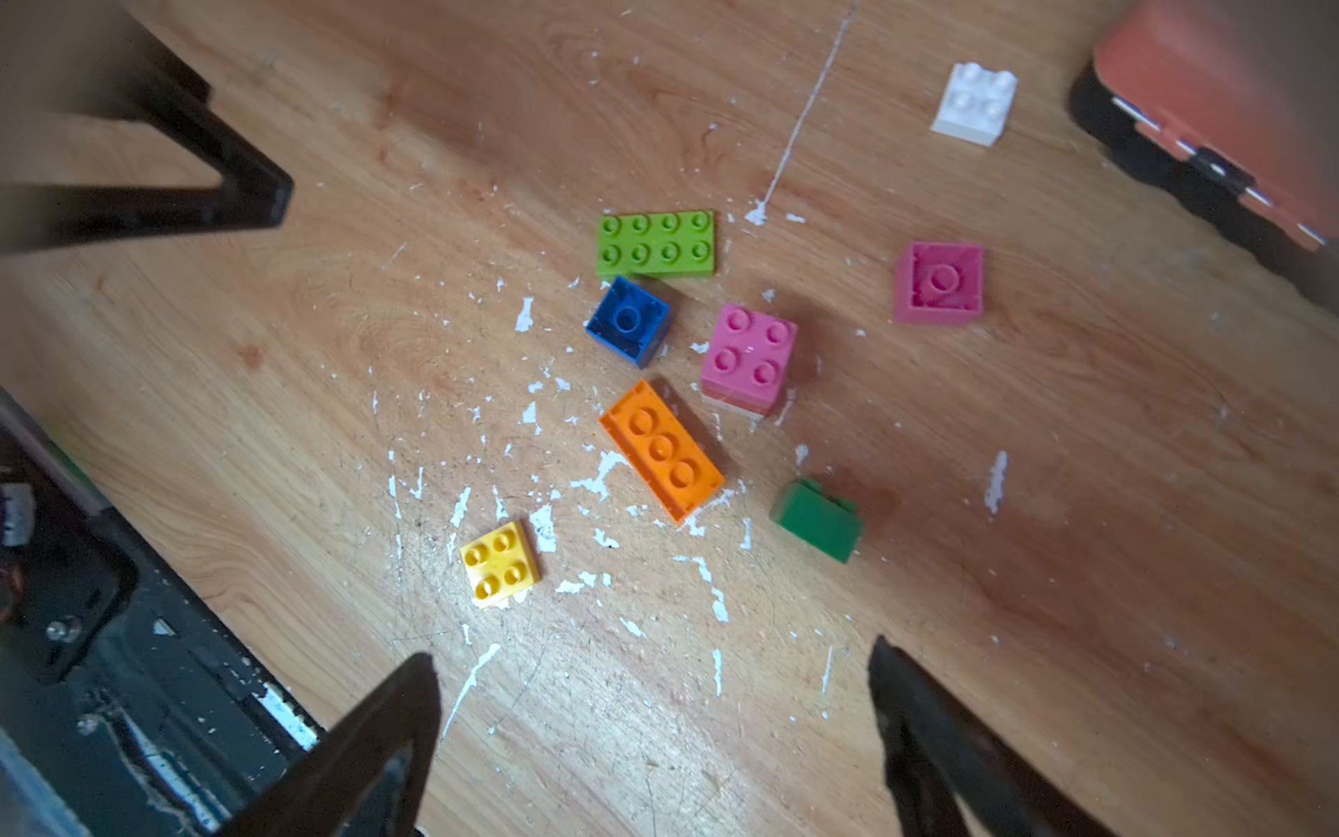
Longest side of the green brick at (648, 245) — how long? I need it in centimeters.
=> Approximately 6.3 cm
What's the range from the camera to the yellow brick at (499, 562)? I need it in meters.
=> Approximately 0.239 m
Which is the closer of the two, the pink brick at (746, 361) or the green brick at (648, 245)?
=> The pink brick
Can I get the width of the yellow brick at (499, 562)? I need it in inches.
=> Approximately 1.4 in
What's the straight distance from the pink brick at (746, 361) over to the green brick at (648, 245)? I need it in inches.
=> Approximately 3.9 in
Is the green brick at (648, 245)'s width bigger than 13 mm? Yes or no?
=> Yes
